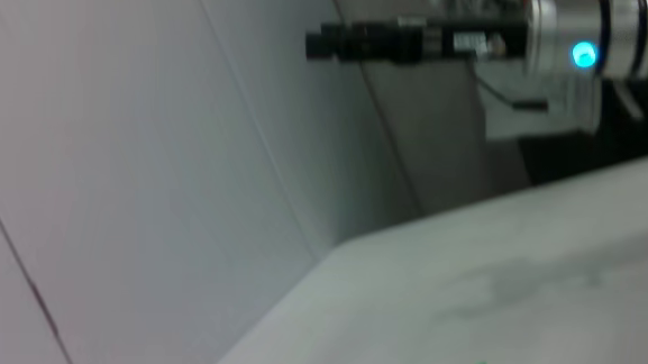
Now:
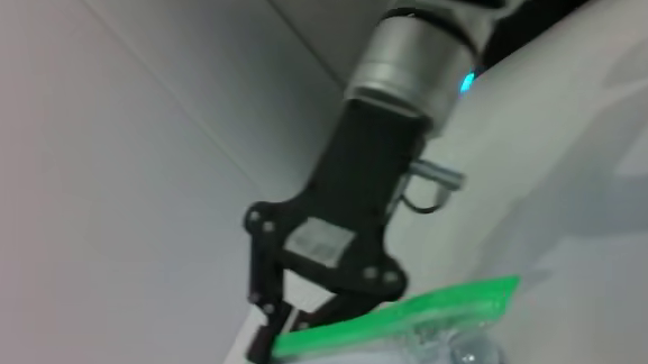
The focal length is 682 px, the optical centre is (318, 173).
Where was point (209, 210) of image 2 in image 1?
[250, 226]
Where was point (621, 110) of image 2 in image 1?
[635, 259]
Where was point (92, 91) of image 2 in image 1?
[190, 92]
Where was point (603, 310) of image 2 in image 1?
out of view
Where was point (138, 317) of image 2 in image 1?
[163, 294]
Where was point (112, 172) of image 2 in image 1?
[183, 164]
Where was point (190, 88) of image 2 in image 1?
[269, 116]
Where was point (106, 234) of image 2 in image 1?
[161, 214]
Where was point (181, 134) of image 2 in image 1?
[249, 152]
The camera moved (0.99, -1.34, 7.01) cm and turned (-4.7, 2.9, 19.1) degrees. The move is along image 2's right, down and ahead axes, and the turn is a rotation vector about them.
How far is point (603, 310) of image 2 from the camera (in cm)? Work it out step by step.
In image 1: out of view, so can't triangulate
Depth by eye: about 33.1 cm
